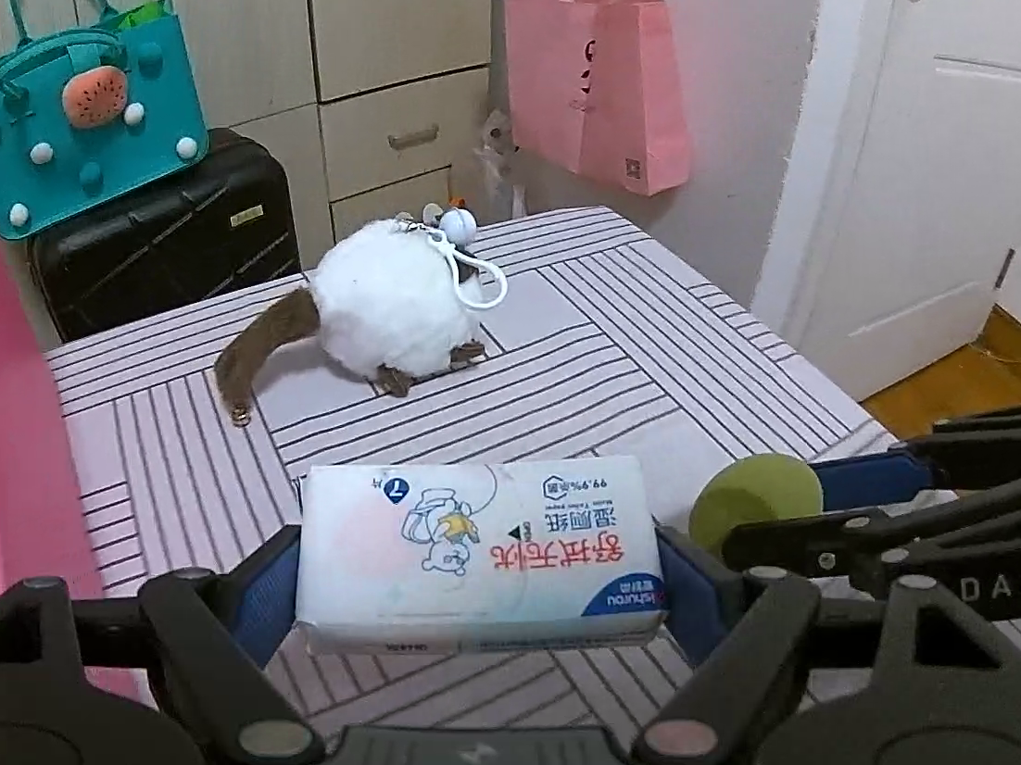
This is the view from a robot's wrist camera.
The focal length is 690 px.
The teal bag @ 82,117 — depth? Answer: ~0.643 meters
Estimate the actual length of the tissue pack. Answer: ~0.072 meters
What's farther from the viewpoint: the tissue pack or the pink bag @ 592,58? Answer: the pink bag
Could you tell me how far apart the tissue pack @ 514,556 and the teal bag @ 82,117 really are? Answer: ~0.749 meters
